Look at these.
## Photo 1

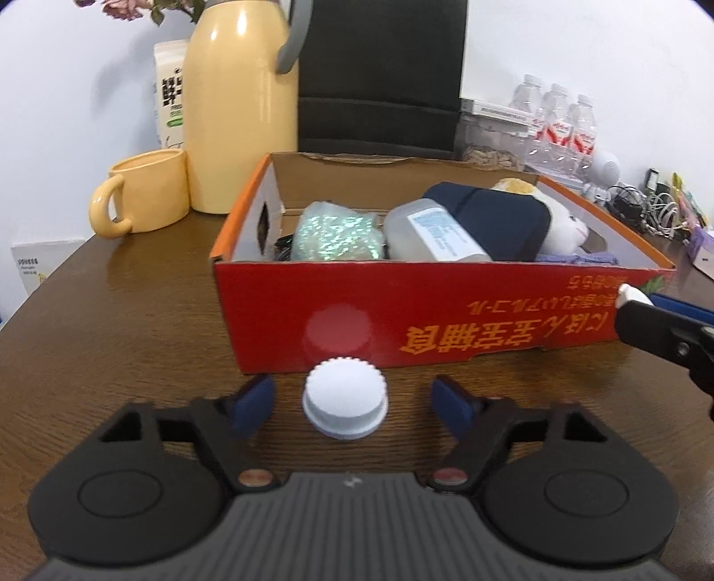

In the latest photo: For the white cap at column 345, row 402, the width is 4 cm.
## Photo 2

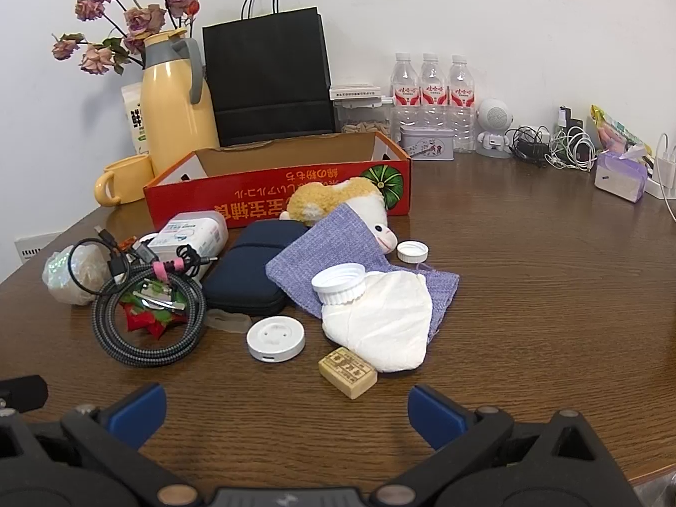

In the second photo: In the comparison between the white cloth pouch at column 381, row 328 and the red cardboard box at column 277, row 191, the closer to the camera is the white cloth pouch.
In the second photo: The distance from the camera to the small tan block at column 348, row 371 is 22 cm.
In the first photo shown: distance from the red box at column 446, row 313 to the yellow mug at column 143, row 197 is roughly 33 cm
